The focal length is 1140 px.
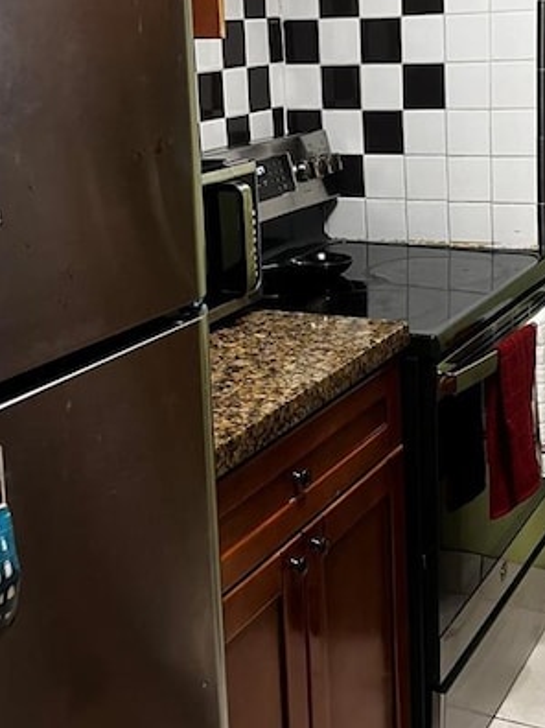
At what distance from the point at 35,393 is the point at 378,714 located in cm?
130

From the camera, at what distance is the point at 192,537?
129 centimetres

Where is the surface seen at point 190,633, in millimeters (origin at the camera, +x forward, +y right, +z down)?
(1316, -88, 292)

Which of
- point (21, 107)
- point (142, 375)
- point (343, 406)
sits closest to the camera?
point (21, 107)

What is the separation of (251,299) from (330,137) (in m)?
0.87

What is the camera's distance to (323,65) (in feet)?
9.11

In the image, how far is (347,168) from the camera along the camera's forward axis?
2847mm

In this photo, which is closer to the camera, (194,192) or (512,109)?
(194,192)

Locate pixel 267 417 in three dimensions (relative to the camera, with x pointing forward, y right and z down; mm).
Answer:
(1651, -5, 73)

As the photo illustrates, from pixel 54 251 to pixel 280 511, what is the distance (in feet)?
2.69

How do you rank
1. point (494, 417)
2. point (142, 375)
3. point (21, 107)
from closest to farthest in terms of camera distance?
point (21, 107), point (142, 375), point (494, 417)

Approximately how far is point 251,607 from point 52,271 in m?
0.80

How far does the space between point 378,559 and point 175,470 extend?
2.95 feet

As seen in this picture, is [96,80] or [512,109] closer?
[96,80]

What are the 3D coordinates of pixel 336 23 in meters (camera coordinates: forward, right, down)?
(2.73, 0.15, -0.84)

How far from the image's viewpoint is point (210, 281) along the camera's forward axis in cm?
195

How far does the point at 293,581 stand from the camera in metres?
1.79

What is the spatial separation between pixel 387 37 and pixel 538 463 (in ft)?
3.50

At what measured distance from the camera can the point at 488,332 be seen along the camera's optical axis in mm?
2277

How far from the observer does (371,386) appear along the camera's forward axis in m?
1.98

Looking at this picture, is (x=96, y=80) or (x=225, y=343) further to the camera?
(x=225, y=343)

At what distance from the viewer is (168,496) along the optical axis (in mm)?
1240

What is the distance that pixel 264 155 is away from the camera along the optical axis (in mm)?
2578
